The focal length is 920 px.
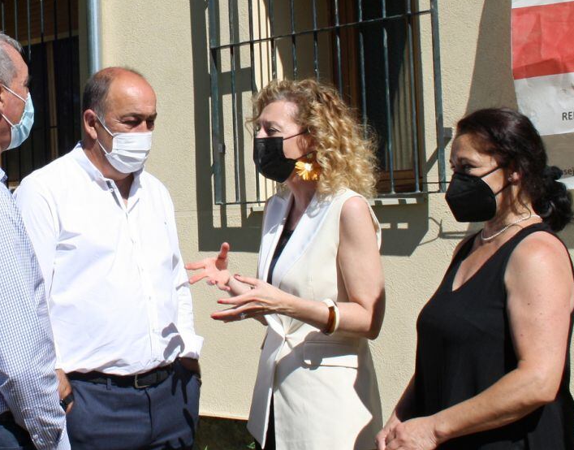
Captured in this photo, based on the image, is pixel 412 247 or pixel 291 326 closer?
pixel 291 326

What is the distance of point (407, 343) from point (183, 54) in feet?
7.40

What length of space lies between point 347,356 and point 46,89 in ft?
16.1

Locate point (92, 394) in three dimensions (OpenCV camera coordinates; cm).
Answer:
(-60, 52, 284)

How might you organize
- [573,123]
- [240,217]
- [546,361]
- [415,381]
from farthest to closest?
[240,217] → [573,123] → [415,381] → [546,361]

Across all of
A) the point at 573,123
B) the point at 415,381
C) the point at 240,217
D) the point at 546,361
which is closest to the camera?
the point at 546,361

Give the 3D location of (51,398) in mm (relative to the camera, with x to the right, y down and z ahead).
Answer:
(-599, 441, 2336)

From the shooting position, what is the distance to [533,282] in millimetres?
2363

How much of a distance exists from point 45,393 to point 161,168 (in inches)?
135

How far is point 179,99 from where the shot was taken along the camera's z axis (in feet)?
18.3

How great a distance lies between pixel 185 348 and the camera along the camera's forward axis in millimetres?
3155

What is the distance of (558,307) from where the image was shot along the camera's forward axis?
7.71ft

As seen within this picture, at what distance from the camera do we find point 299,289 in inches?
117

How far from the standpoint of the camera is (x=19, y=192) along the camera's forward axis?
9.46 ft

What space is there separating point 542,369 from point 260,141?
1.29 metres

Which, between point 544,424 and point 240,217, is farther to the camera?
point 240,217

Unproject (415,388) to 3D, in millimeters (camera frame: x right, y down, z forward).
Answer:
(388, 494, 2788)

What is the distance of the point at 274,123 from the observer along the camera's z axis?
3131 millimetres

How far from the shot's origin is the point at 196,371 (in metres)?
3.20

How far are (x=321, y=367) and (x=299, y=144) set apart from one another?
75cm

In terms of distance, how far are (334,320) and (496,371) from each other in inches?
22.6

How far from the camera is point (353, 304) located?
2.87 m

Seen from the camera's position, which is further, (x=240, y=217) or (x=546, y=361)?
(x=240, y=217)
